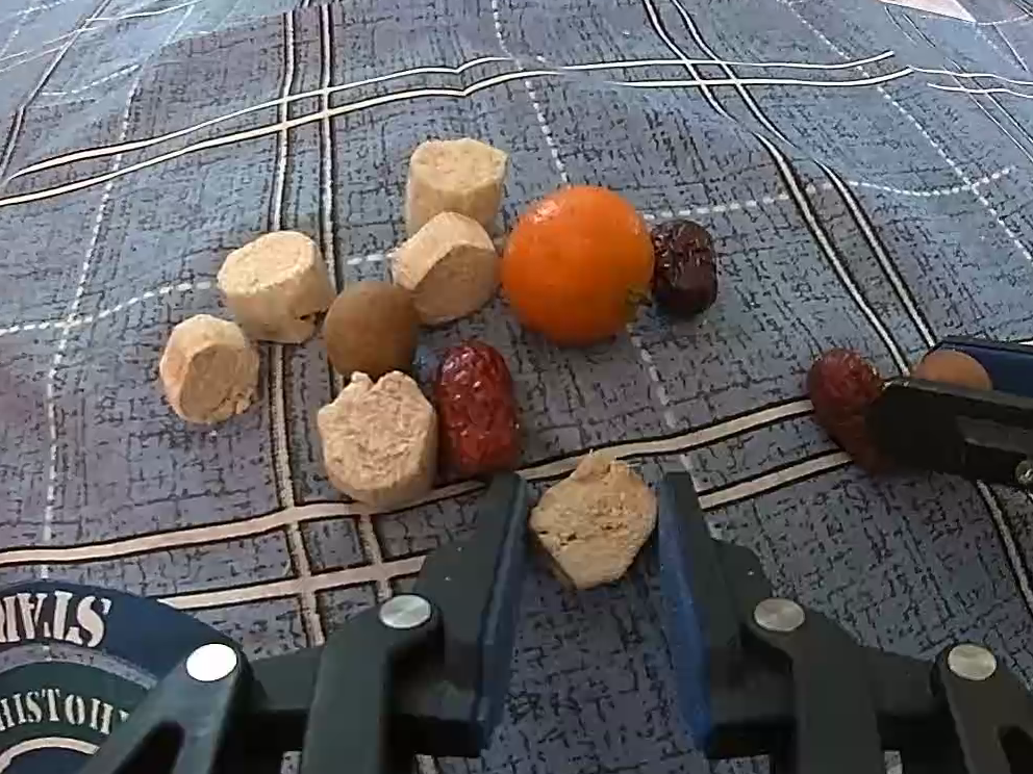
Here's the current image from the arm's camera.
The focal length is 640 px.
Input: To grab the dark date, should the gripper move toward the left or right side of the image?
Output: right
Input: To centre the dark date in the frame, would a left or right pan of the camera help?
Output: right
